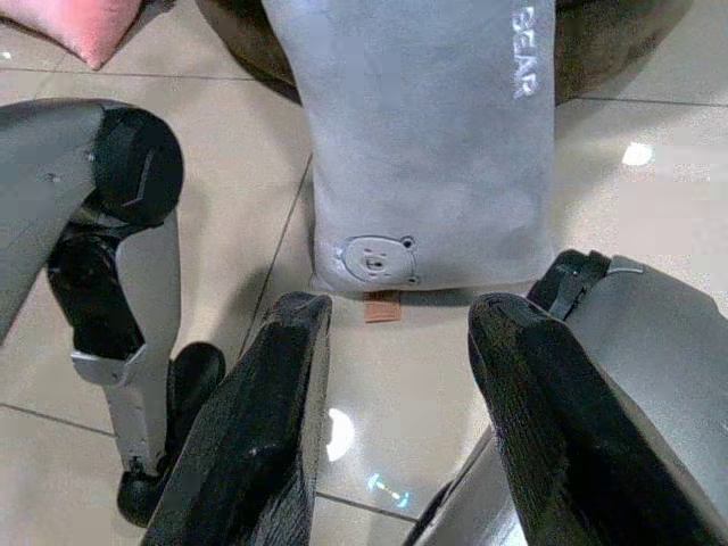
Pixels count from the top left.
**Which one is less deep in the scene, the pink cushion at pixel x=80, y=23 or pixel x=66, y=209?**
Pixel x=66, y=209

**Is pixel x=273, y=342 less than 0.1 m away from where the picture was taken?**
Yes

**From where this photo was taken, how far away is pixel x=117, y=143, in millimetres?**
310 mm

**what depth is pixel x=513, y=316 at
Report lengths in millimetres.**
83 mm

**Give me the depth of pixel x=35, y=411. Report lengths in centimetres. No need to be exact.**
56 cm

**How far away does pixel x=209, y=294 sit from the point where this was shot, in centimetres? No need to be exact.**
60 cm

